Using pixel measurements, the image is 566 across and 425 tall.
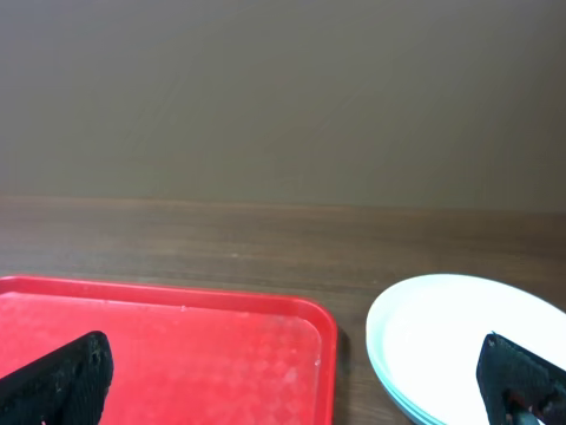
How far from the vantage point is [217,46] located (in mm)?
546

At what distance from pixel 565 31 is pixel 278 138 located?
1.309 ft

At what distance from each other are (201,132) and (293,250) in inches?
9.82

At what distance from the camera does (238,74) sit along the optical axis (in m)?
0.559

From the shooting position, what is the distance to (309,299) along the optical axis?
14.97 inches

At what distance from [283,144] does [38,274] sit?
0.370m

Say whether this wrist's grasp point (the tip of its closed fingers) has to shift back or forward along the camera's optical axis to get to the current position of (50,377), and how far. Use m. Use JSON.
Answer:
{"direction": "back", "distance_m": 0.022}

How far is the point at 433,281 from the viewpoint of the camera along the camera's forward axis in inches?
15.23

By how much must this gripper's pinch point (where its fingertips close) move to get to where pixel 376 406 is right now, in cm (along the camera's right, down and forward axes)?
(6.9, 11.3, 19.3)

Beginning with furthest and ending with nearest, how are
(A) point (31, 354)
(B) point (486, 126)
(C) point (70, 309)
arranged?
1. (B) point (486, 126)
2. (C) point (70, 309)
3. (A) point (31, 354)

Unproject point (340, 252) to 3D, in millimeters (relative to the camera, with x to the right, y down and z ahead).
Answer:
(75, 51, 496)

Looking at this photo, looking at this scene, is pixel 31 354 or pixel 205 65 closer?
pixel 31 354

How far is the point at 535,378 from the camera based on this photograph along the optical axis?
0.235 feet

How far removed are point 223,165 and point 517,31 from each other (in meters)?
0.452

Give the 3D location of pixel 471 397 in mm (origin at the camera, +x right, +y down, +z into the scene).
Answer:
(145, 142, 288)

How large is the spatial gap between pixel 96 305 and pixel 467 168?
52.2 centimetres

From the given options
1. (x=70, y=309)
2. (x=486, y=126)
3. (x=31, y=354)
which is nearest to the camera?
(x=31, y=354)

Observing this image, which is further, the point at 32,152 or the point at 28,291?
the point at 32,152

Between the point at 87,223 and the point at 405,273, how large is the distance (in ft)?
1.550

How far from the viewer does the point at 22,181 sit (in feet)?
2.338

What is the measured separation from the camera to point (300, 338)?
35.7 centimetres

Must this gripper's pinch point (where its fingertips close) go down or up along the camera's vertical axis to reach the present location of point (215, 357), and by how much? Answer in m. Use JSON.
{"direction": "down", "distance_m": 0.093}

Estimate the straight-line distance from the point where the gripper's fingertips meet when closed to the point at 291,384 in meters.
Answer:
0.241

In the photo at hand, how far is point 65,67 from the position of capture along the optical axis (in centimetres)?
60.2

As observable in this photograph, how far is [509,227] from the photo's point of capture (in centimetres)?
54.0

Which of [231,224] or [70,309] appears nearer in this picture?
[70,309]

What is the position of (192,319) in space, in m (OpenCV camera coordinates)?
(-0.090, 0.107, 0.385)
